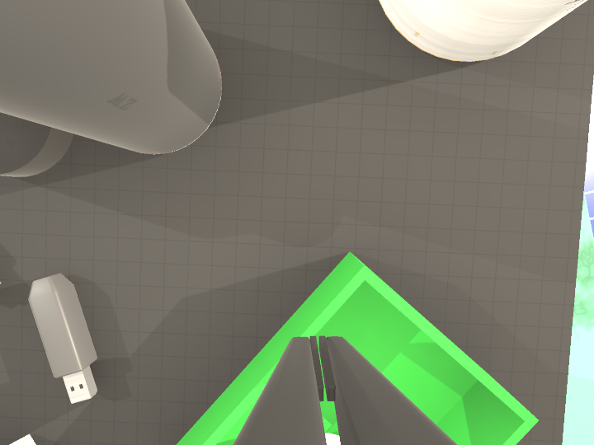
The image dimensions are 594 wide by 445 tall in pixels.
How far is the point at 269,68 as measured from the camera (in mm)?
160

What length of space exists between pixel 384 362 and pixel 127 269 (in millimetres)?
110

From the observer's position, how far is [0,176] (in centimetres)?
16.2

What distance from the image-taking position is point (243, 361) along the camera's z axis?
0.167m

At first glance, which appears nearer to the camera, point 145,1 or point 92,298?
point 145,1

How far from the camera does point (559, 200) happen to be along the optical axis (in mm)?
163

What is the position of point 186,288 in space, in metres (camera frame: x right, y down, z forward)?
(-0.045, 0.027, 0.165)

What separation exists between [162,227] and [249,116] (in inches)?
2.22

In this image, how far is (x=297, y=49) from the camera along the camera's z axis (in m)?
0.160

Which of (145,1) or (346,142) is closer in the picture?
(145,1)

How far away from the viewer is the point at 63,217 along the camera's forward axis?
16.3 cm

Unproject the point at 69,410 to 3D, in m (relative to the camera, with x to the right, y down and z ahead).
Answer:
(-0.094, 0.078, 0.168)

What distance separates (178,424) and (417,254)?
0.121 metres

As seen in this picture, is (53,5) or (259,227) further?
(259,227)

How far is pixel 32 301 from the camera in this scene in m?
0.152

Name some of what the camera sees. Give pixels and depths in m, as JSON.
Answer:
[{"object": "plug", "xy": [64, 334], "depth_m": 0.153}, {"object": "can", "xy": [110, 70], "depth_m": 0.080}]

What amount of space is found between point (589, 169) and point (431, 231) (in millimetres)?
783

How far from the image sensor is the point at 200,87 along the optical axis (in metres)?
0.127
